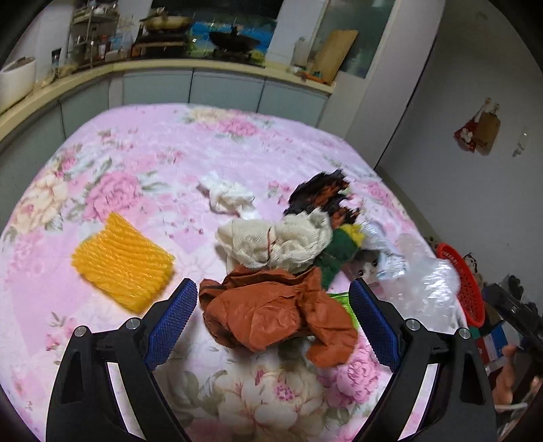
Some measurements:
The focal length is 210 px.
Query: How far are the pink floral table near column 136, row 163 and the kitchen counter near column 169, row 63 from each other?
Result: 85.2 cm
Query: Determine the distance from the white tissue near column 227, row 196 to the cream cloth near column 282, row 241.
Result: 8.3 cm
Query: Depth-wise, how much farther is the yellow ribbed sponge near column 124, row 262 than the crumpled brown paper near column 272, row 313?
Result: 3.1 cm
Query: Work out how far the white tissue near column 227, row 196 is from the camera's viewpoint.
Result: 20.6 cm
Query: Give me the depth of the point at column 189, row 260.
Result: 16.7 cm
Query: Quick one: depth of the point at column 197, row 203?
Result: 21.4 cm
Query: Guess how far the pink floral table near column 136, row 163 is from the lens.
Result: 22.8 cm
